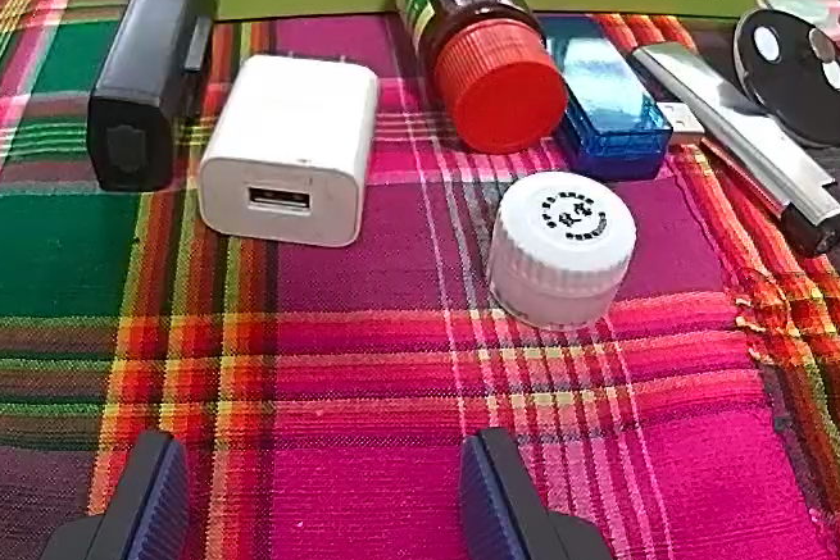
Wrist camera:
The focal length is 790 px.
If the fingers spread to 0.06 metres, is the white cap at (562,231) too wide for them? Yes or no? Answer: no
For horizontal centring in the photo, must the white cap at (562,231) travel left or right? Answer: left
